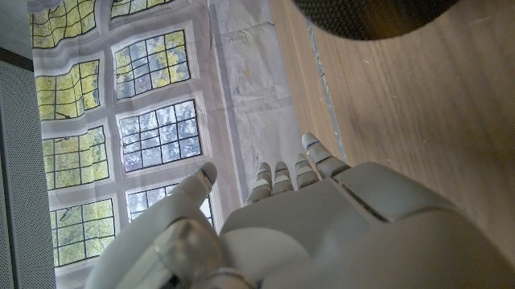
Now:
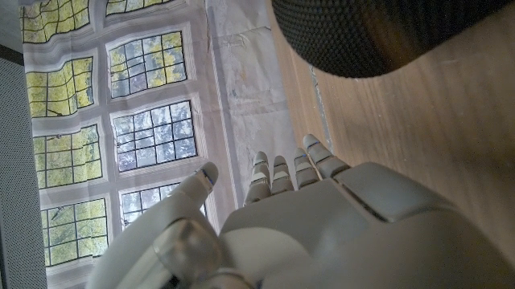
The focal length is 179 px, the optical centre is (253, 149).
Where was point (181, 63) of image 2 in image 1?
[184, 62]
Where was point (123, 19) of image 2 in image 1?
[127, 21]
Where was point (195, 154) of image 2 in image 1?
[200, 153]
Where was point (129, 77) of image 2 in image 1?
[135, 78]
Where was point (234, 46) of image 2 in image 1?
[237, 42]
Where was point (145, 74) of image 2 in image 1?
[149, 74]
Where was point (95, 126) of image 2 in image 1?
[101, 127]
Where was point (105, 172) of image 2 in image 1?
[111, 172]
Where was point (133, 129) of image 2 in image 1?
[139, 130]
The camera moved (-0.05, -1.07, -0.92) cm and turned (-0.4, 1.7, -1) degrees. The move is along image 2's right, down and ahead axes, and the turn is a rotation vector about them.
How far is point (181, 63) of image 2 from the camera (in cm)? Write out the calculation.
In image 1: (184, 62)
Lens distortion: small, but non-square pixels can throw off triangulation
Depth ≈ 59.5 cm
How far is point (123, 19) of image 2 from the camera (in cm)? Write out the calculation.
In image 1: (127, 21)
Lens distortion: small, but non-square pixels can throw off triangulation
Depth ≈ 64.3 cm
